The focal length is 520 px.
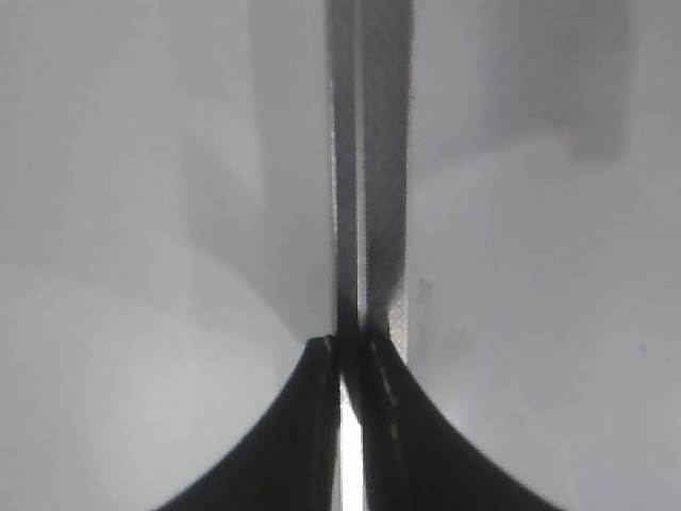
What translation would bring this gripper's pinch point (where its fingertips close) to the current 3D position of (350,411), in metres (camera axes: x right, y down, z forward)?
(0.000, 0.006, 0.005)

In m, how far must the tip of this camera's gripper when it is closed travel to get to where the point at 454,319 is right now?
0.036

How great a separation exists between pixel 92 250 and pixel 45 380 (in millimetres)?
40

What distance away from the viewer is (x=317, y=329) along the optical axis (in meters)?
0.139

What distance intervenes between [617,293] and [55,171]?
14.5cm

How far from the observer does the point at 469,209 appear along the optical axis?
0.431ft

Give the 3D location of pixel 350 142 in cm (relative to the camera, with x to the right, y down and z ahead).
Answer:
(0.2, -2.2, 12.0)

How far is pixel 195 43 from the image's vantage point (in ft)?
0.399

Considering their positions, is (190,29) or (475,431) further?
(475,431)

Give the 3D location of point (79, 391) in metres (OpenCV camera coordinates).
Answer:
(-0.071, 0.042, 0.143)

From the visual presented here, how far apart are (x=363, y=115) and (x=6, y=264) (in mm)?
97

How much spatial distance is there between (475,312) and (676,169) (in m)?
0.060

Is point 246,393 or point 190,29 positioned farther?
point 246,393

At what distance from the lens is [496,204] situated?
13.1cm

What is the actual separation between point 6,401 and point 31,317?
27mm

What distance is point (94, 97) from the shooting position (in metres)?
0.124

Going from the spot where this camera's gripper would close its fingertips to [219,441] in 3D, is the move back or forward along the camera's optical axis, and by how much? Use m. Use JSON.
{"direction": "forward", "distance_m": 0.028}

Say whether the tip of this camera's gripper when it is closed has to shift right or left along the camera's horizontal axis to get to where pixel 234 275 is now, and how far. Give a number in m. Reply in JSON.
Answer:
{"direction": "left", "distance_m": 0.030}

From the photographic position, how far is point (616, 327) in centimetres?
14.1

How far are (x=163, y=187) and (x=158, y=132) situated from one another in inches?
0.53

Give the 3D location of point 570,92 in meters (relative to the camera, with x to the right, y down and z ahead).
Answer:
(0.055, -0.035, 0.125)

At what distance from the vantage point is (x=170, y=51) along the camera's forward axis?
0.400 feet

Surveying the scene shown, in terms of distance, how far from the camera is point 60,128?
12.6 cm

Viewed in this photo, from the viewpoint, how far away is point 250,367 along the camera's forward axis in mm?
142
